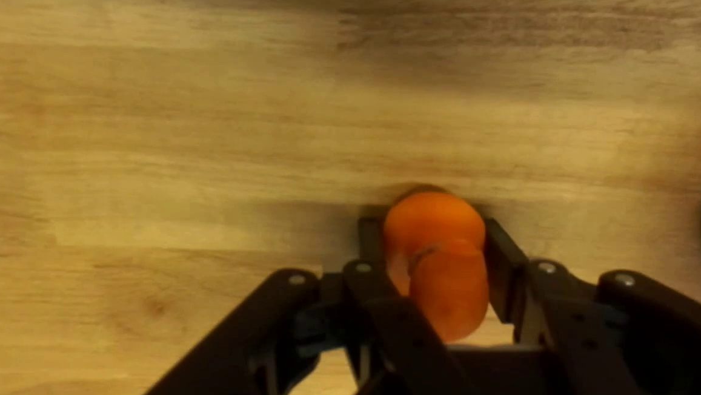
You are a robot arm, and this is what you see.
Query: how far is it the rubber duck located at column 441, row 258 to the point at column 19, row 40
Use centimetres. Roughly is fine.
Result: 15 centimetres
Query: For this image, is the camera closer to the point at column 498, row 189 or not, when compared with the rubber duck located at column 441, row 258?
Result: no
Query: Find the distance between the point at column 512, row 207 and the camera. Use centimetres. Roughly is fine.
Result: 17 centimetres
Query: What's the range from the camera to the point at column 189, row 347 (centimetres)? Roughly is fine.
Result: 20 centimetres
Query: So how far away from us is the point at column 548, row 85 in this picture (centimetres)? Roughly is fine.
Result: 15 centimetres
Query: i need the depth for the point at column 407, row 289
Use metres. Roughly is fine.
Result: 0.15 metres
